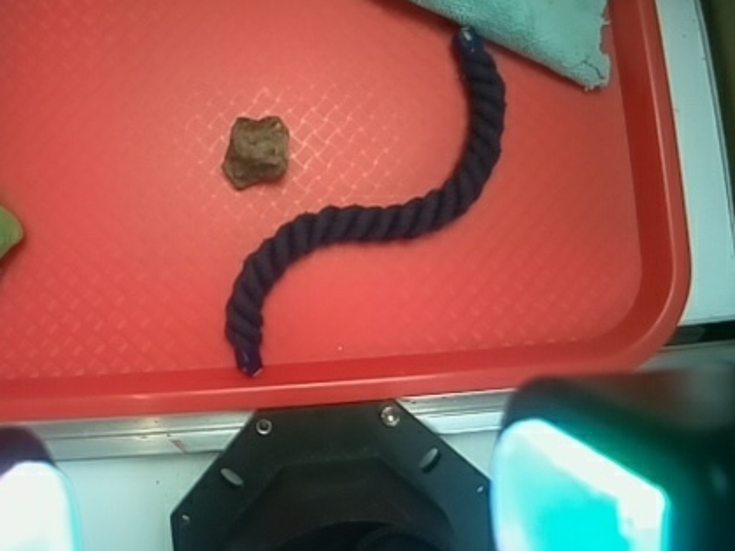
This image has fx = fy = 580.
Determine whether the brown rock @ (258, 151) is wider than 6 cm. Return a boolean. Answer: false
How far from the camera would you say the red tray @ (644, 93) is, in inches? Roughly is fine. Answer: 11 in
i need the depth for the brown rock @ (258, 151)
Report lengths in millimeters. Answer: 285 mm
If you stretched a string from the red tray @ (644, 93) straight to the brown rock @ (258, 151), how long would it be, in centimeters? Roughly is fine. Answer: 20 cm
